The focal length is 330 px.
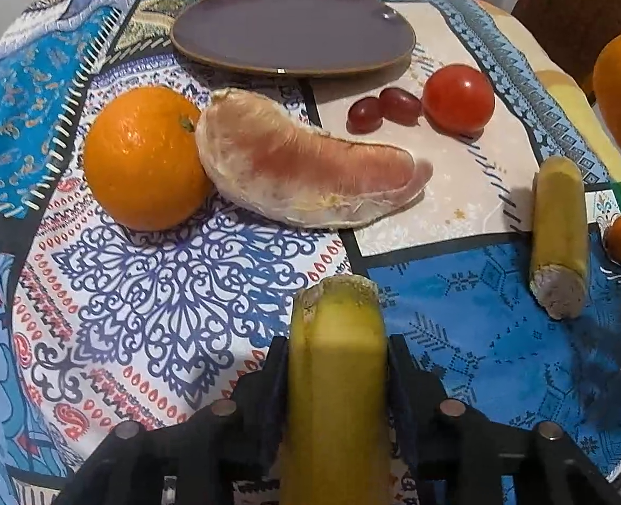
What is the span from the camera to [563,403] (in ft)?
0.36

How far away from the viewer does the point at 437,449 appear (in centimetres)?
6.4

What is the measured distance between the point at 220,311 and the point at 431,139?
0.518ft

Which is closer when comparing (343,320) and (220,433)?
(220,433)

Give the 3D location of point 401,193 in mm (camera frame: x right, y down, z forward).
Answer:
(42, -28, 148)

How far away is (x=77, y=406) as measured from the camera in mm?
99

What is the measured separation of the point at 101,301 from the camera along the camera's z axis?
0.429ft

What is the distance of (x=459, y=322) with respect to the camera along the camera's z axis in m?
0.13

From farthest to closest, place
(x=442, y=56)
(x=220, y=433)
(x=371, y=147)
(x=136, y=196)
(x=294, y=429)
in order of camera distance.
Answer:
(x=442, y=56), (x=371, y=147), (x=136, y=196), (x=294, y=429), (x=220, y=433)

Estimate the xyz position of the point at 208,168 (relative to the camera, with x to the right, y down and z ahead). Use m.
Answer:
(-0.042, -0.034, 0.127)

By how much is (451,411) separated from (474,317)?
0.08m

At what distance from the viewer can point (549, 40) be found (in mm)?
1260

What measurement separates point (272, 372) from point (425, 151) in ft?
0.51

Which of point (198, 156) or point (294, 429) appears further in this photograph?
point (198, 156)

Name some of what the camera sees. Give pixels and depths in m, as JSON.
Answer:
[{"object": "blue-and-white patterned tablecloth", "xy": [167, 280], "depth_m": 0.138}, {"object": "red tomato", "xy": [458, 97], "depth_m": 0.173}, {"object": "peeled pinkish pomelo segment", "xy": [307, 178], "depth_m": 0.139}, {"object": "dark purple oval plate", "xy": [294, 30], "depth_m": 0.224}]

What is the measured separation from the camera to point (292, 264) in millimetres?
143

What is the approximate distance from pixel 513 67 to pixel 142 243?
1.175 ft

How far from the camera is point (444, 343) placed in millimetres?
128
